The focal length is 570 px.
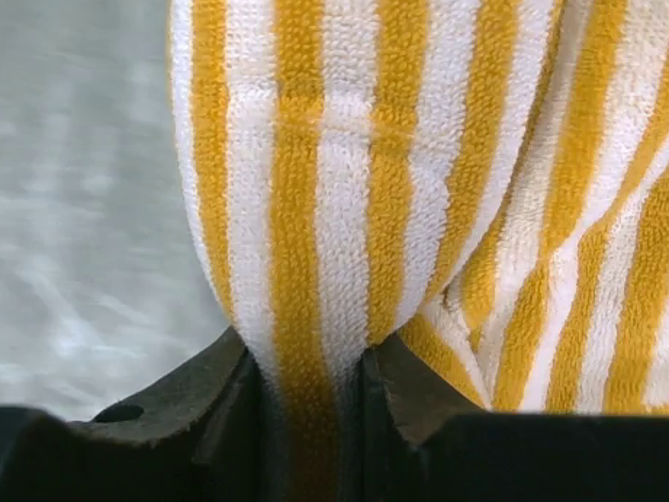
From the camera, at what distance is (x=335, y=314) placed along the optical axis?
0.106 meters

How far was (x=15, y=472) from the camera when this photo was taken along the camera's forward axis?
0.034 metres

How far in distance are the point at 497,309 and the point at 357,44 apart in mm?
79

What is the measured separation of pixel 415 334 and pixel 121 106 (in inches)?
4.49

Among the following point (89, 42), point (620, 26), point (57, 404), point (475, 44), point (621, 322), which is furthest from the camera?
point (57, 404)

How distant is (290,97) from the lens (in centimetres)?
9.9

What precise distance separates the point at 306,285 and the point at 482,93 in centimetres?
4.8

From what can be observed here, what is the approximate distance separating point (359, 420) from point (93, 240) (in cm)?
12.5

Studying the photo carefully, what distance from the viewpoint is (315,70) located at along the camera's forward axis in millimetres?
98

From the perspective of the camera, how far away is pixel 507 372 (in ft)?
0.502

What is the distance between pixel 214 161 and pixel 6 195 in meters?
0.128

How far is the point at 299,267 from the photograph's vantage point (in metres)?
0.104

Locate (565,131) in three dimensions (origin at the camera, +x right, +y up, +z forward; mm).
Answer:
(54, 28, 132)

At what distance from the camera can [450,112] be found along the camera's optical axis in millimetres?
104

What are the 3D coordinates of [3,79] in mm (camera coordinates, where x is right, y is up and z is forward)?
(-106, 55, 181)

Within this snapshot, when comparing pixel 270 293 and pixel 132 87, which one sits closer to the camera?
pixel 270 293

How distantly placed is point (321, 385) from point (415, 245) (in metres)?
0.031

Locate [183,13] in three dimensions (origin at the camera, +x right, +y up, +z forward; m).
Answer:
(-0.026, 0.041, 0.098)

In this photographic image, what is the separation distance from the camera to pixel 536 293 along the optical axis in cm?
14.6

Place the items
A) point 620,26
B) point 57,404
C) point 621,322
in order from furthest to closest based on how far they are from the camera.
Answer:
point 57,404 > point 621,322 > point 620,26

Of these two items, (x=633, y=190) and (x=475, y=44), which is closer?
(x=475, y=44)

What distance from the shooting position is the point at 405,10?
0.096 metres

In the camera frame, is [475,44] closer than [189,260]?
Yes
